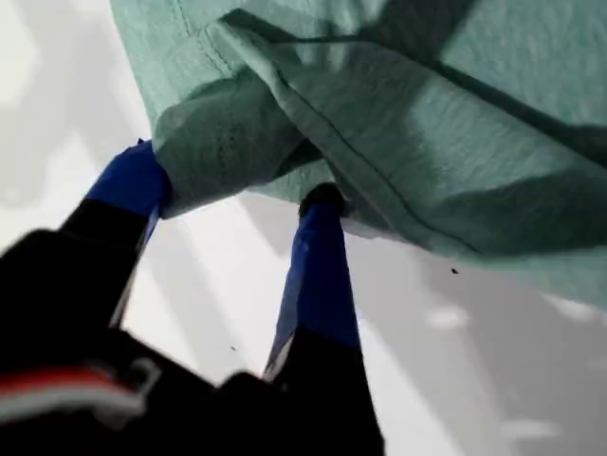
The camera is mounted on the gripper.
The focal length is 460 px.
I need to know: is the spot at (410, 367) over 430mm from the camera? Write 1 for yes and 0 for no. 0
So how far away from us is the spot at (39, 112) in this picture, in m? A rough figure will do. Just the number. 0.22
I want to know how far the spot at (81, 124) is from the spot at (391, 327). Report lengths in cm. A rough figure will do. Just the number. 16
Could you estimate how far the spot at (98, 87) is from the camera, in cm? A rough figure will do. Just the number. 20
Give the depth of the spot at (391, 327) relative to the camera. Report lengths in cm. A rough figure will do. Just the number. 17
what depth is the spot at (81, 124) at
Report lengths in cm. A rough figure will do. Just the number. 21
